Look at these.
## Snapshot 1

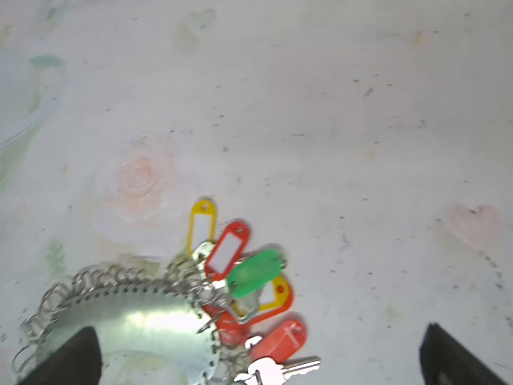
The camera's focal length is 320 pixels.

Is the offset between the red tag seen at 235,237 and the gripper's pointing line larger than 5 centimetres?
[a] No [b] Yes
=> b
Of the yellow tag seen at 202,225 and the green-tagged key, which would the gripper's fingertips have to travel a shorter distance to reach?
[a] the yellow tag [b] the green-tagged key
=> b
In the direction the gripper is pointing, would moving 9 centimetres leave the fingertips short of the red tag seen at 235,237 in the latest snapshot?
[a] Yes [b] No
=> a
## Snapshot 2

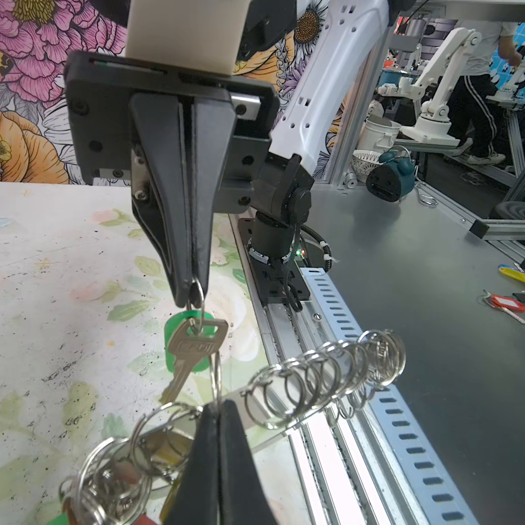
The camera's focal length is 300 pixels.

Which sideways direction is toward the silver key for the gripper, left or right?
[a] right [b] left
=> b
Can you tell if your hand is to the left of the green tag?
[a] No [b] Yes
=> a
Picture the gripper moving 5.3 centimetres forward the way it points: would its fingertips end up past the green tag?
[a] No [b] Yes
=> b
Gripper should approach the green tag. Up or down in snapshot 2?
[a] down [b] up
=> b
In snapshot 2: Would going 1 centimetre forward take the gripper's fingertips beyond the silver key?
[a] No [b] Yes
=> a
